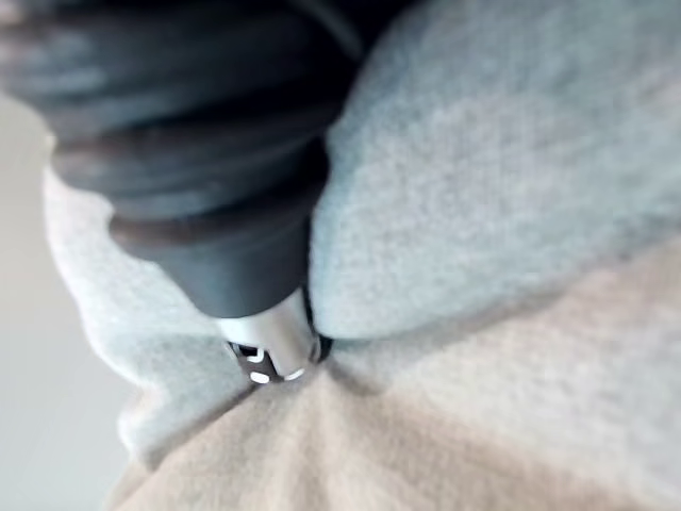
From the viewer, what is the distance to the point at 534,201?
5.6 centimetres

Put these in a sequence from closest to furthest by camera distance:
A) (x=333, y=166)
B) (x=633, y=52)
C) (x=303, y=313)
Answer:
1. (x=633, y=52)
2. (x=333, y=166)
3. (x=303, y=313)

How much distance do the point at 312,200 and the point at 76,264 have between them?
2.42 inches

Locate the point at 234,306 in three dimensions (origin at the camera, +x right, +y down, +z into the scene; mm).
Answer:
(-23, 9, 75)

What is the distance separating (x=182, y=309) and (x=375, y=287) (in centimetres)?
5.3

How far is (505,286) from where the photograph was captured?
2.63 inches

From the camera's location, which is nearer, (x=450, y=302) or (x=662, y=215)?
(x=662, y=215)

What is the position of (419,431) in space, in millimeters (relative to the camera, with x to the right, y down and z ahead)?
(21, 39, 77)

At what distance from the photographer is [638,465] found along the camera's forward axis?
48mm

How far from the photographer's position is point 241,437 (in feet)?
0.310

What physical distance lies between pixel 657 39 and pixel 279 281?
0.240 feet

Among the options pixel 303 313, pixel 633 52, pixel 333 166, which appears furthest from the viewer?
pixel 303 313

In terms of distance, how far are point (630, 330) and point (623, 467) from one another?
0.86 inches

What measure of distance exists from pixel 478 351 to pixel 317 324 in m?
0.041

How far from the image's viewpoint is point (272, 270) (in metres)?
0.073

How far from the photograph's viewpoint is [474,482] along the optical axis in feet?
0.212

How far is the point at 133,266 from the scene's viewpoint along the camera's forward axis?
79 millimetres

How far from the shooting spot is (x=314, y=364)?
10.2 centimetres

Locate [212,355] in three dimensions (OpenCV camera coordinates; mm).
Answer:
(-37, 27, 99)

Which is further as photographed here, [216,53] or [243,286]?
[243,286]

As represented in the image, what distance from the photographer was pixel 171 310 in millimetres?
87

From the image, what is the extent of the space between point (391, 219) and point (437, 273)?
1.6 cm
